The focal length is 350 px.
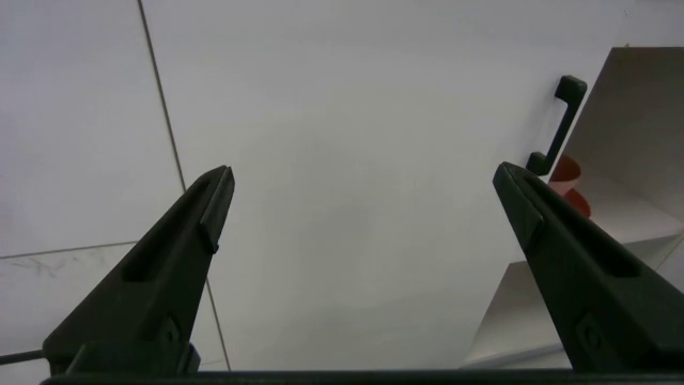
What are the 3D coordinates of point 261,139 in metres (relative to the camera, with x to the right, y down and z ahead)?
(-0.064, -0.044, 0.271)

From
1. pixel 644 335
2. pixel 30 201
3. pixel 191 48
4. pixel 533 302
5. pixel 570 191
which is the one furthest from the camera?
pixel 533 302

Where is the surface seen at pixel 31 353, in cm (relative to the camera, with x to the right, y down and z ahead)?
(-29.1, 14.7, 32.3)

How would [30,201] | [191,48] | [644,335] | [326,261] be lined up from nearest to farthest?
[644,335] → [191,48] → [30,201] → [326,261]

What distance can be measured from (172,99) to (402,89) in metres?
0.169

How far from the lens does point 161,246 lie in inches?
3.63

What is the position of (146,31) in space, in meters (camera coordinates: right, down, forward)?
(-0.121, -0.101, 0.214)

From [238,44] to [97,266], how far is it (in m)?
0.230

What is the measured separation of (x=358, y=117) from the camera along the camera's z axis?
282 millimetres

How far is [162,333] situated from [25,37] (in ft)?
0.746

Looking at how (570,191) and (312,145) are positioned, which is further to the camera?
(570,191)

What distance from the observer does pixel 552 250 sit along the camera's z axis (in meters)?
0.098

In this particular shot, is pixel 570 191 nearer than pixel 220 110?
No

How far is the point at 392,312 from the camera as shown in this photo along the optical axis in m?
0.456

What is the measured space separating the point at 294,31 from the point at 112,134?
145 mm

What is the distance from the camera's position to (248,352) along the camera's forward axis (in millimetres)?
422

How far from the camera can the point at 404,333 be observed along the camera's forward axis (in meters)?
0.492

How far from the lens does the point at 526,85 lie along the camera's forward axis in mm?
307

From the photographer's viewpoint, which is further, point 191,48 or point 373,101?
point 373,101

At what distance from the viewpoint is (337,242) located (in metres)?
0.355

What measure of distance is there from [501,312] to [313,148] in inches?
24.88

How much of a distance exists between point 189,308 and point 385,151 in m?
0.239

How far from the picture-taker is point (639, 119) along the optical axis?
62.6cm
